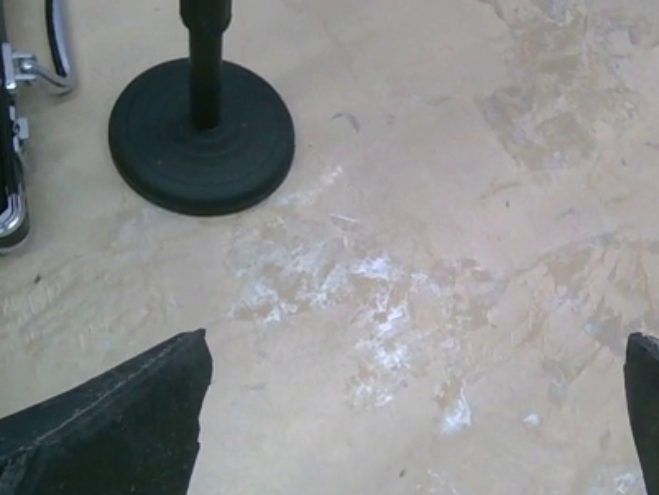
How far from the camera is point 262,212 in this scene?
1.466 feet

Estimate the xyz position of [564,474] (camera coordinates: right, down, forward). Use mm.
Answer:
(139, 134, 403)

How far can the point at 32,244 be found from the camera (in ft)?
1.373

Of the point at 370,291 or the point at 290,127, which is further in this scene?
the point at 290,127

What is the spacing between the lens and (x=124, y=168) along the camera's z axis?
1.426 ft

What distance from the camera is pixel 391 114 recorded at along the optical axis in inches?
19.50

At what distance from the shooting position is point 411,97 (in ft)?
1.654

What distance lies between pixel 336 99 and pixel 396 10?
0.103m

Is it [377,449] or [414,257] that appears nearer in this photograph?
[377,449]

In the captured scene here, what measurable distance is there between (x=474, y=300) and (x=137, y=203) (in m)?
0.211

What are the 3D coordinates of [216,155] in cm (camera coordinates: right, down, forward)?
(-6.6, -5.5, 44.0)

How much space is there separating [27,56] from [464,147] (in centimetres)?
27.4

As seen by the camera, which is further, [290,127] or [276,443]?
[290,127]

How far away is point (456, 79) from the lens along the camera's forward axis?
51.8 centimetres

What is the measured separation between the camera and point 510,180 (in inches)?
19.16

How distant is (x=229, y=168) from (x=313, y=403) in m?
0.147

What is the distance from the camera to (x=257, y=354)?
1.342ft

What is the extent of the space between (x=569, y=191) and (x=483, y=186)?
66 mm

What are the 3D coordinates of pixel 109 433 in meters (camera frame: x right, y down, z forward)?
(-0.031, 0.027, 0.110)

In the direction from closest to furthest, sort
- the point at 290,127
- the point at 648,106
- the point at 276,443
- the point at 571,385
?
the point at 276,443 → the point at 571,385 → the point at 290,127 → the point at 648,106

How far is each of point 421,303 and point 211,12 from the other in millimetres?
205

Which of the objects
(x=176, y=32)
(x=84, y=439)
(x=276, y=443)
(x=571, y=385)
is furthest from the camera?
(x=176, y=32)

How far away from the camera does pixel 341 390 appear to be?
0.407 metres
